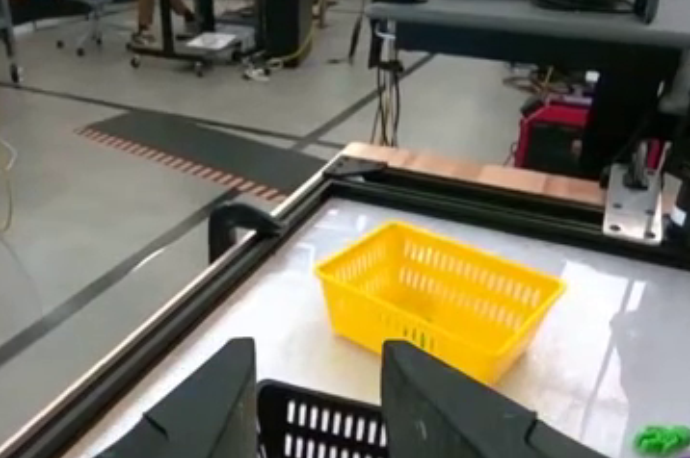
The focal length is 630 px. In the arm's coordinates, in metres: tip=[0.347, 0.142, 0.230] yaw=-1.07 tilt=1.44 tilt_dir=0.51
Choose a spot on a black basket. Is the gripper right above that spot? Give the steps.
Black basket: at (324, 455)
Going straight down, the gripper lands: below the picture
Error right in the picture ~ 0.022 m
Error up in the picture ~ 0.184 m
Picture right, in the arm's axes = (cos(yaw), sin(yaw)) = (cos(-1.07), sin(-1.07)) = (0.480, -0.877)
Picture up, in the arm's axes = (-sin(yaw), cos(yaw)) = (0.877, 0.480)
Move = error right * picture right + error up * picture up = 0.022 * (0.480, -0.877) + 0.184 * (0.877, 0.480) = (0.172, 0.069) m
Target = tip + move = (0.347, 0.142) + (0.172, 0.069) = (0.519, 0.211) m
Distance to move = sqrt(0.172**2 + 0.069**2) = 0.185 m
Lined up (within 0.02 m)? 0.185 >= 0.02, so no
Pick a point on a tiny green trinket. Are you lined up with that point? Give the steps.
Tiny green trinket: at (663, 441)
Going straight down, the gripper lands: below the picture
Error right in the picture ~ 0.232 m
Error up in the picture ~ 0.199 m
Picture right, in the arm's axes = (cos(yaw), sin(yaw)) = (cos(-1.07), sin(-1.07)) = (0.480, -0.877)
Picture up, in the arm's axes = (-sin(yaw), cos(yaw)) = (0.877, 0.480)
Move = error right * picture right + error up * picture up = 0.232 * (0.480, -0.877) + 0.199 * (0.877, 0.480) = (0.286, -0.108) m
Target = tip + move = (0.347, 0.142) + (0.286, -0.108) = (0.633, 0.034) m
Distance to move = sqrt(0.286**2 + (-0.108)**2) = 0.306 m
Lined up (within 0.02 m)? 0.306 >= 0.02, so no
